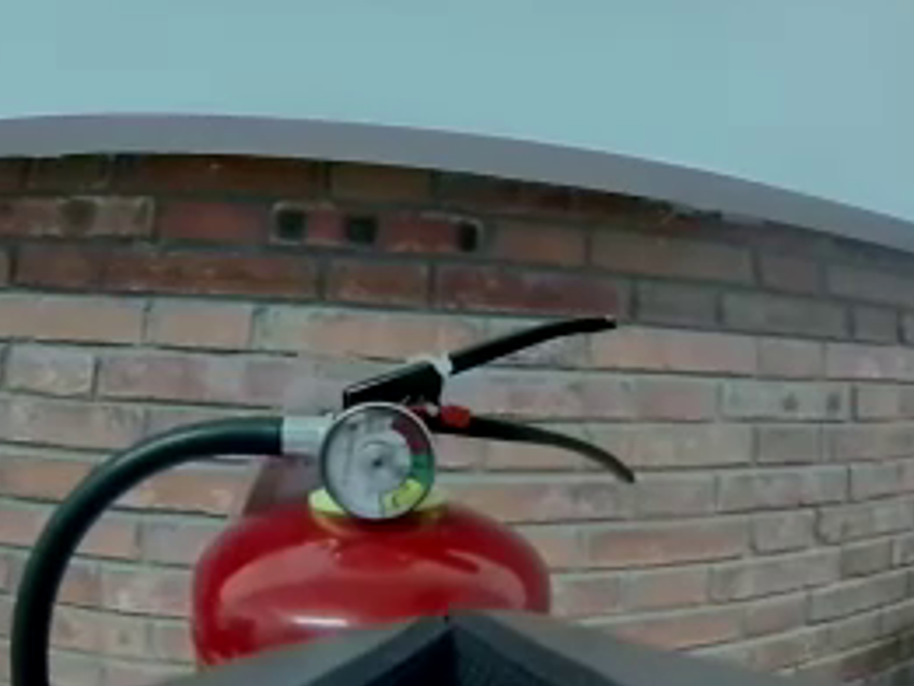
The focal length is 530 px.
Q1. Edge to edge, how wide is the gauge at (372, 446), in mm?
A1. I'd put it at 34 millimetres.

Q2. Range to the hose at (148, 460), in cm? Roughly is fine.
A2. Roughly 16 centimetres.

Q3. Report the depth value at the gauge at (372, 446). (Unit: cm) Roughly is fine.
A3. I'd estimate 16 centimetres.

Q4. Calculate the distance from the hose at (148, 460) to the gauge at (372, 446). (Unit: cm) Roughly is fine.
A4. Just about 8 centimetres.

